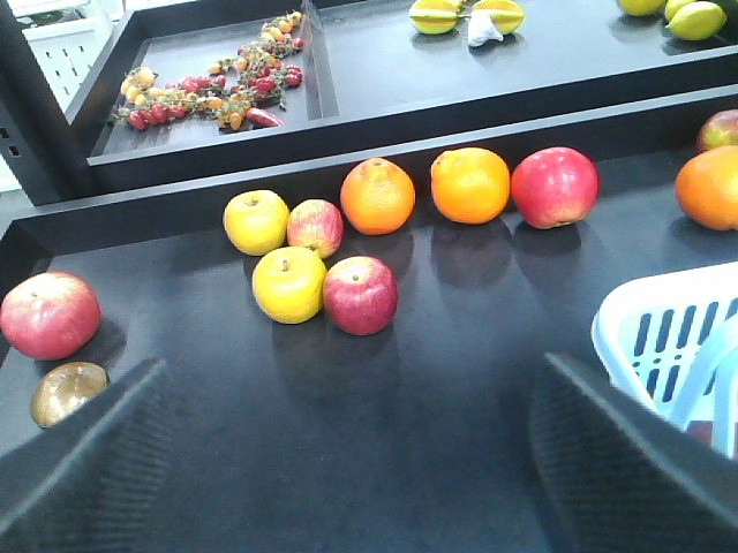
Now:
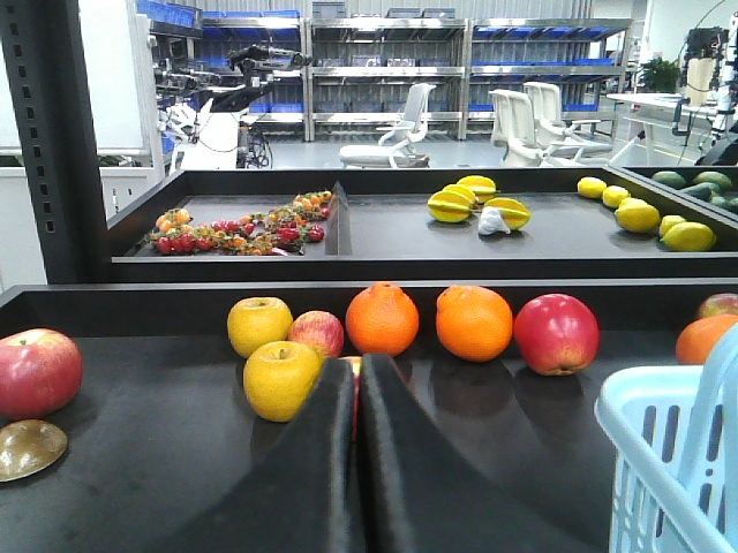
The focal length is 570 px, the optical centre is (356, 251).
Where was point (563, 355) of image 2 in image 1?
[561, 213]
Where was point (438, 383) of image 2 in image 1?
[439, 253]
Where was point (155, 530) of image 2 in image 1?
[207, 452]
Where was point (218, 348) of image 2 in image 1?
[222, 245]
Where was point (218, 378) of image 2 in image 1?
[229, 280]
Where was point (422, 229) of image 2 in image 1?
[407, 49]
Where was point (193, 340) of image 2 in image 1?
[194, 238]
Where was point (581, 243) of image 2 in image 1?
[580, 41]
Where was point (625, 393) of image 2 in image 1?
[622, 311]
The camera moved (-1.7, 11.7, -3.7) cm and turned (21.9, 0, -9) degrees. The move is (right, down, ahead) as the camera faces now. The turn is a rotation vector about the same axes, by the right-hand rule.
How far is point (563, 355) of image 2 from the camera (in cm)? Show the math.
Match in image 1: (561, 213)
Lens distortion: small
With the camera's turn undone = (561, 213) rotated by (-21.9, 0, 9) degrees = (559, 472)
Parallax in y = 472 - 355 = 117 px
Pixels from centre = 472 - 251 = 221 px
Depth = (focal length * move down - pixels from centre * move ahead) / parallax = (570 * 11.7 - 221 * (-3.7)) / 117 = (6669 - (-817.7)) / 117 = 7486.7 / 117 = 64.0 cm
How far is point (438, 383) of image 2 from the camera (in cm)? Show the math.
Match in image 1: (439, 253)
Lens distortion: small
With the camera's turn undone = (439, 253) rotated by (-21.9, 0, 9) degrees = (426, 496)
Parallax in y = 496 - 383 = 113 px
Pixels from centre = 496 - 251 = 245 px
Depth = (focal length * move down - pixels from centre * move ahead) / parallax = (570 * 11.7 - 245 * (-3.7)) / 113 = (6669 - (-906.5)) / 113 = 7575.5 / 113 = 67.0 cm
